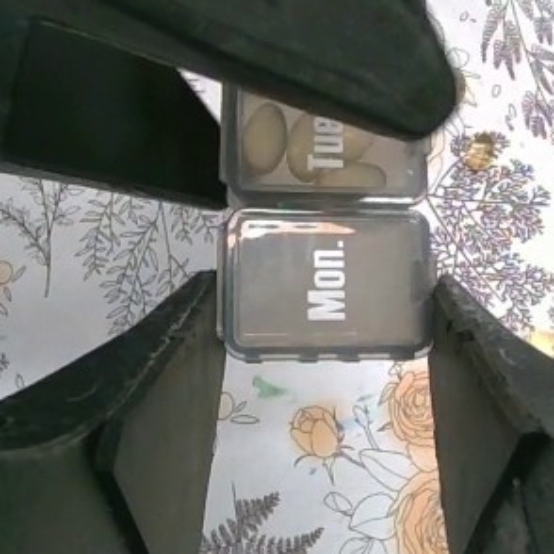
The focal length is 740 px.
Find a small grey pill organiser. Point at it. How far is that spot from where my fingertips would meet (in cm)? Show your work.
Where the fingertips would meet: pixel (324, 294), depth ≈ 14.9 cm
Small grey pill organiser: pixel (317, 285), depth ≈ 13.4 cm
Forward = object depth - fingertip depth = 13.4 - 14.9 = -1.5 cm
Right of the fingertips ≈ -0.1 cm
Down from the fingertips ≈ -0.4 cm
Straight-line distance = sqrt(forward^2 + right^2 + down^2) = sqrt((-1.5)^2 + (-0.1)^2 + (-0.4)^2) = 1.6 cm
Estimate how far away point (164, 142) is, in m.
0.165
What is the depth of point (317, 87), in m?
0.097
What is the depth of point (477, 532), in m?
0.097
